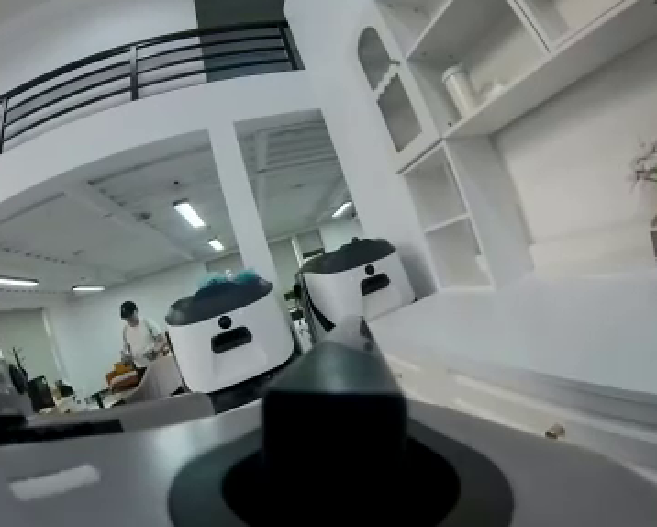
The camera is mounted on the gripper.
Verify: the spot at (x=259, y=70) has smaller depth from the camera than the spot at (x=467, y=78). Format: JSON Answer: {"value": false}
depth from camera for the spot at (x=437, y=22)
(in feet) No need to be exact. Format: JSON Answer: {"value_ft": 2}
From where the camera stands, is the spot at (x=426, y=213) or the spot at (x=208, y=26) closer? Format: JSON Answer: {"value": "spot at (x=426, y=213)"}
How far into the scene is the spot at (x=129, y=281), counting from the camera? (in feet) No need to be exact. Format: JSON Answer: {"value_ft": 17}
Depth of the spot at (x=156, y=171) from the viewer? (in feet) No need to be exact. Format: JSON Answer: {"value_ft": 9}
